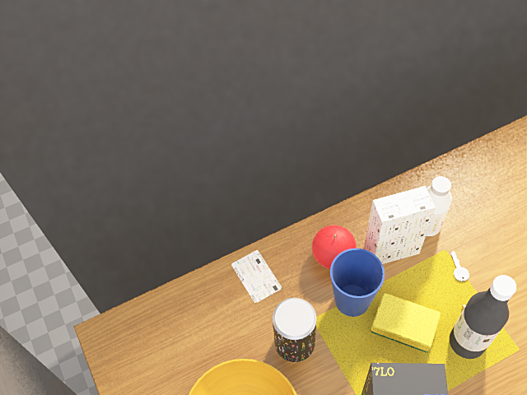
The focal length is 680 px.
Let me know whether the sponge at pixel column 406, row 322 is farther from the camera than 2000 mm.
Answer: No
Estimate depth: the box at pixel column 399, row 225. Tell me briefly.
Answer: It's about 1068 mm away.
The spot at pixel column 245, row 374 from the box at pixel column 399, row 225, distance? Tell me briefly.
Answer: Best guess: 337 mm.
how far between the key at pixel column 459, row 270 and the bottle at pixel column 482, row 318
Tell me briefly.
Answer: Close to 209 mm.
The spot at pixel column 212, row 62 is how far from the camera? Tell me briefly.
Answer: The camera is 1217 mm from the spot at pixel column 212, row 62.
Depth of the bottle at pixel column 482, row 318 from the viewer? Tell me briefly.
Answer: The depth is 967 mm.
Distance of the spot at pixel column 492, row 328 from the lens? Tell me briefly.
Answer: Estimated at 974 mm.
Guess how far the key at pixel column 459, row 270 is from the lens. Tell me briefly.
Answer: About 1169 mm from the camera.
